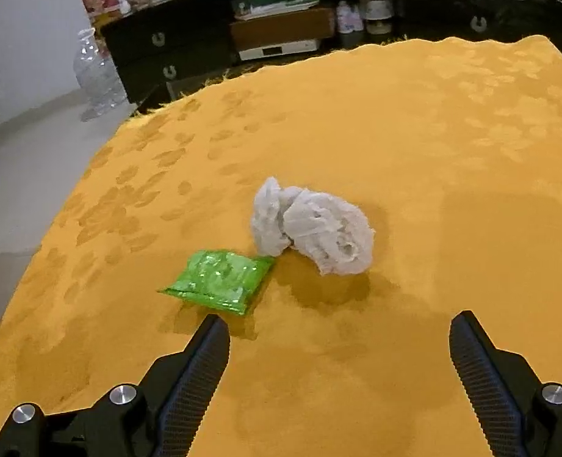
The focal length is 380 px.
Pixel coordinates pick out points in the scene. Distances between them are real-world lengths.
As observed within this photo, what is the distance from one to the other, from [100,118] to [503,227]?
186.4 centimetres

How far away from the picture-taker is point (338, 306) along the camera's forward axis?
22.0 cm

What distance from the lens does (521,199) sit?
23.8 centimetres

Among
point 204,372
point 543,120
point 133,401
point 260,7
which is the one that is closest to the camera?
point 133,401

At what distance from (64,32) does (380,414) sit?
232.4 cm

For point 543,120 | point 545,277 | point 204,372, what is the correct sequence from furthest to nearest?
1. point 543,120
2. point 545,277
3. point 204,372

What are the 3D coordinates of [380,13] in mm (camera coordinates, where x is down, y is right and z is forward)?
(-793, 339, 1192)

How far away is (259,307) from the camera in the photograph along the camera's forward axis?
234 millimetres

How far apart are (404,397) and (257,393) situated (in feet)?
0.259

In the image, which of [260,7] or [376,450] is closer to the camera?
[376,450]

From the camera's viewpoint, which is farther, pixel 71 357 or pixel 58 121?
pixel 58 121

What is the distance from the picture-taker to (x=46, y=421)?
72mm

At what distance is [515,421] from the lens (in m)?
0.060

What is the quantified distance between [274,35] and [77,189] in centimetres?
105.6

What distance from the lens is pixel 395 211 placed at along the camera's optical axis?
262 mm

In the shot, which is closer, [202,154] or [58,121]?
[202,154]

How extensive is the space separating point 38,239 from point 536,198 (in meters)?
1.348

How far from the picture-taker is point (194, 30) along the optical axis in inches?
47.10

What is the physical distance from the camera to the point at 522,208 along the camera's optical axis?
9.16 inches

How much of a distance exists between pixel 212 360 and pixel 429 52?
1.605 ft

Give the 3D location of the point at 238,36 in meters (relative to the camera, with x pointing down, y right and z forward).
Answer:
(-0.687, -0.175, 1.235)

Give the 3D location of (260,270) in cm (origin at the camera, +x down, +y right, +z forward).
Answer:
(2.7, -1.4, 24.2)

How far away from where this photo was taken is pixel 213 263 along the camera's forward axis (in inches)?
9.40
